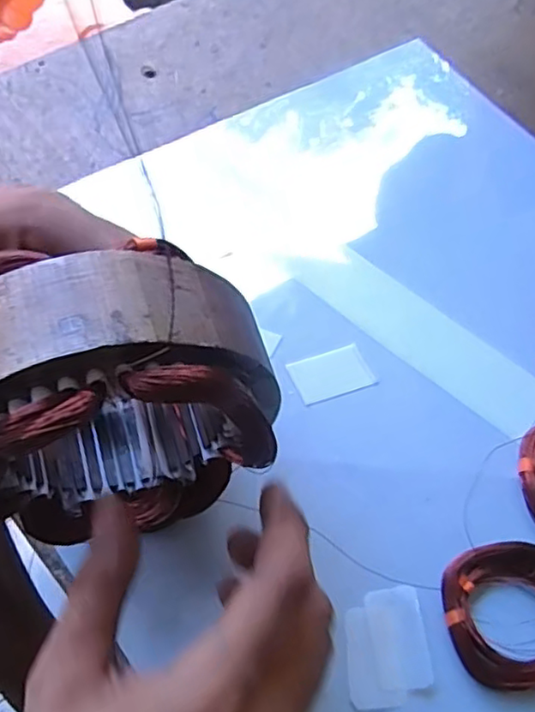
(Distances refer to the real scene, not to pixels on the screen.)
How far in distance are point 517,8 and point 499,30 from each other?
0.125ft

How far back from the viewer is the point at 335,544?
0.294 m

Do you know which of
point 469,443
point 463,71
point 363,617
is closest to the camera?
point 363,617

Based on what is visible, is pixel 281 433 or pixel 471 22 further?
pixel 471 22

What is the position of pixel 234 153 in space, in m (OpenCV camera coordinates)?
(-0.022, -0.134, 0.447)

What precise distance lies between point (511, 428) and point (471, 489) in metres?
0.046

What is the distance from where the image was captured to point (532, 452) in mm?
317

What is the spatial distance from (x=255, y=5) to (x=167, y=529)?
0.431 meters

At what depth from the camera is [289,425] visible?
13.02 inches

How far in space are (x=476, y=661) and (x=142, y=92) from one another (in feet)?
1.377

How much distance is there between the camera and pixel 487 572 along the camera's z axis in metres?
0.282

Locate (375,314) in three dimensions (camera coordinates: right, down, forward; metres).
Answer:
(0.064, -0.023, 0.373)

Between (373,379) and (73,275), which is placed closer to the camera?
(73,275)

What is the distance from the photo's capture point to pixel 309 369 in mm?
351

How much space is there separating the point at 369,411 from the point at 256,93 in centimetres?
26.6

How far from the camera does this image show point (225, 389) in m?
0.198

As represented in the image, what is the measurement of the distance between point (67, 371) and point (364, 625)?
0.586 ft

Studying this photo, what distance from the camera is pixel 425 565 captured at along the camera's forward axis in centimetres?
28.5

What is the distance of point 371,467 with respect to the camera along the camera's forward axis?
31.4cm

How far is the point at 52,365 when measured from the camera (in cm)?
18.4

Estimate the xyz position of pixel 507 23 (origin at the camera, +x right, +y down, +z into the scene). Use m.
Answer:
(0.196, -0.267, 0.542)

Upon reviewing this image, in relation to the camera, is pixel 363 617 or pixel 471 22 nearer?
pixel 363 617

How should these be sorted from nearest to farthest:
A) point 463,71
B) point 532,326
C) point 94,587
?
point 94,587 → point 532,326 → point 463,71
